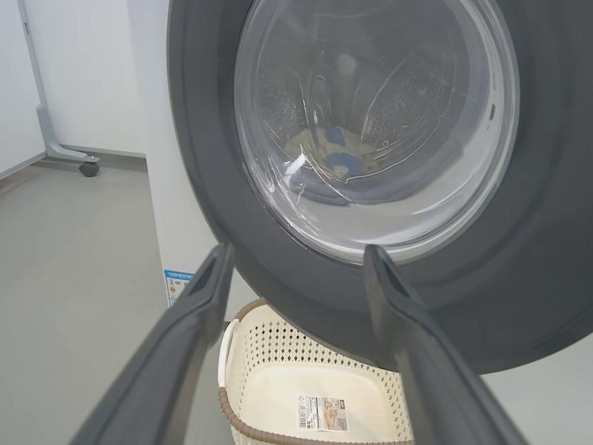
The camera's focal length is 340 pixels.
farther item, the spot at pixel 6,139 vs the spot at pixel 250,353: The spot at pixel 6,139.
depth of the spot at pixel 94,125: 46.8 inches.
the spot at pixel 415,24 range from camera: 15.4 inches.
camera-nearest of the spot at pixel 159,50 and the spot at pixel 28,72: The spot at pixel 159,50.
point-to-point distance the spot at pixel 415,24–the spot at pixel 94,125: 46.7 inches.
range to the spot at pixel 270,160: 19.5 inches.
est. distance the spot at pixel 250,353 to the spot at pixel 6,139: 43.2 inches.
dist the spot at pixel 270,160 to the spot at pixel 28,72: 43.9 inches.
